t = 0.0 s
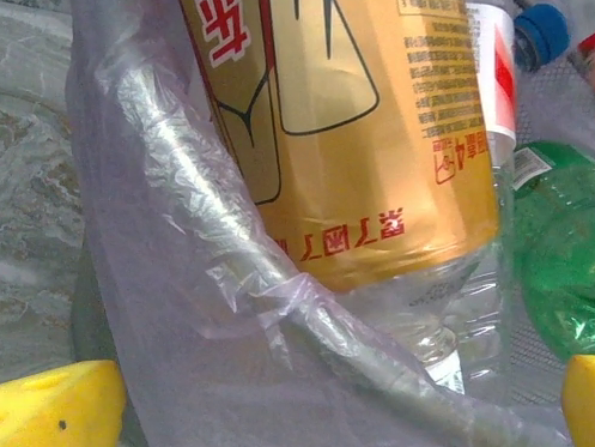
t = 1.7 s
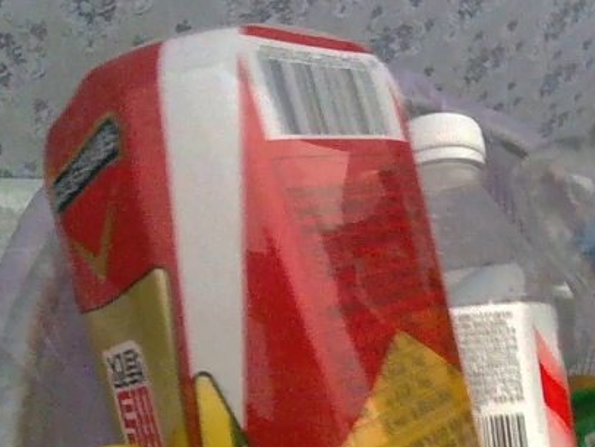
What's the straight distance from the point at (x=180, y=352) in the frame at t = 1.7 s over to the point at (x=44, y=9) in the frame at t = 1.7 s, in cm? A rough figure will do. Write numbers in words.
Thirty-seven centimetres.
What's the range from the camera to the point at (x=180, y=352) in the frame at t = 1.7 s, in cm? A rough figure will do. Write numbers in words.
Nine centimetres.
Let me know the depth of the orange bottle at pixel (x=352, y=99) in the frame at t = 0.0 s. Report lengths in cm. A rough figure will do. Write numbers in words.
Nine centimetres.
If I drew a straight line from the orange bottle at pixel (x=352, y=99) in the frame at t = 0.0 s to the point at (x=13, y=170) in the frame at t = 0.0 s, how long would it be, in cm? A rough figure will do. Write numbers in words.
Thirty-five centimetres.
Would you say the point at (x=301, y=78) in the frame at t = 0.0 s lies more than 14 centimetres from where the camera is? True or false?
False.
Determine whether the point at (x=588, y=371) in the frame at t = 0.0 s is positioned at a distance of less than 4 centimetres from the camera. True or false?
False.
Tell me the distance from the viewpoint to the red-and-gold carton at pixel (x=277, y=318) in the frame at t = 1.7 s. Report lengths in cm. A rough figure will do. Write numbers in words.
Nine centimetres.
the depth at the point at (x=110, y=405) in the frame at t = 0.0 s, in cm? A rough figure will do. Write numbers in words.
Nine centimetres.
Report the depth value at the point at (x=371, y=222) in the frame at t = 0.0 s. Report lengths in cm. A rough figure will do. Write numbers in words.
Ten centimetres.
